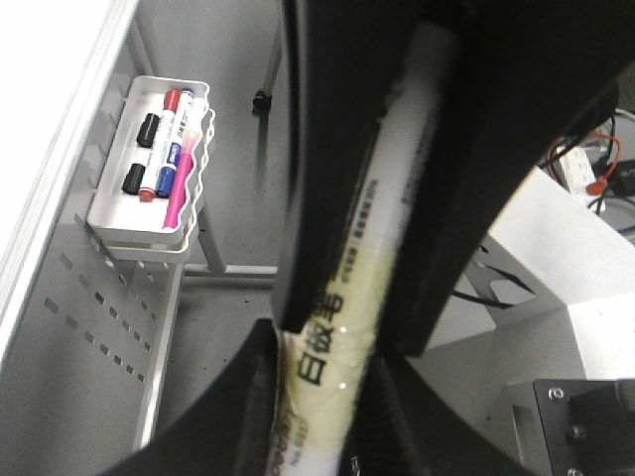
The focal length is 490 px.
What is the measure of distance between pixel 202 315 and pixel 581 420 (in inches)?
37.85

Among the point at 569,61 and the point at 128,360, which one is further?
the point at 128,360

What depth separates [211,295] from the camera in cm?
120.0

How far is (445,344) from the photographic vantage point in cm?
70.5

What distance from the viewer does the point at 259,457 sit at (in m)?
0.066

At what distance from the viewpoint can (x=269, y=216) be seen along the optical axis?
4.324 ft

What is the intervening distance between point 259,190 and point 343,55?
1297mm

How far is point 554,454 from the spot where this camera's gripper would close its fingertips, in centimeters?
28.6

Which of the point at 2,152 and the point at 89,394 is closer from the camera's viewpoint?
the point at 2,152

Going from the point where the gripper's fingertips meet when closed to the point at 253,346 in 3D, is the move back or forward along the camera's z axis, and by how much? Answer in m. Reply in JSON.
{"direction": "back", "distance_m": 0.019}

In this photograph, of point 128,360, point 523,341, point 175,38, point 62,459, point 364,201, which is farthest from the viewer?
point 175,38

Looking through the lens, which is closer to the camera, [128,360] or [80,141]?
[80,141]

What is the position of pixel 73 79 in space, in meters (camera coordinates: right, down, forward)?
(-0.172, -0.097, 0.347)

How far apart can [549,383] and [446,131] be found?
32.3 centimetres

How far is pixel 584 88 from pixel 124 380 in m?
0.599

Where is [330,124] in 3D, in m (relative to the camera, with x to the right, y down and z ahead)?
(0.002, -0.015, 0.079)

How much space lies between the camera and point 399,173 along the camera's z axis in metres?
0.090

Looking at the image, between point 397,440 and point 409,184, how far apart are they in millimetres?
45

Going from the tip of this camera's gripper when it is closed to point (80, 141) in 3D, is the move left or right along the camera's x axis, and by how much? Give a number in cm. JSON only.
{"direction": "left", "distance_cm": 15.9}

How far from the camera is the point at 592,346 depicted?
1.529ft

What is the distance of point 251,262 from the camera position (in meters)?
1.245

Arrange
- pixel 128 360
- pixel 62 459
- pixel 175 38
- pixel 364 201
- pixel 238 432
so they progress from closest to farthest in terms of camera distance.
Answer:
pixel 238 432, pixel 364 201, pixel 62 459, pixel 128 360, pixel 175 38

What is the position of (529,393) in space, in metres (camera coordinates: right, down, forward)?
(0.152, 0.126, 0.357)

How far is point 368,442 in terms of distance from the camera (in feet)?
0.284

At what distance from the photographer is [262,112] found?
1515 millimetres

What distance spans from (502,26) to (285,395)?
0.079 metres

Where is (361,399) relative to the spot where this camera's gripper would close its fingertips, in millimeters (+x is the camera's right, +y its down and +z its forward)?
(9, 1, -24)
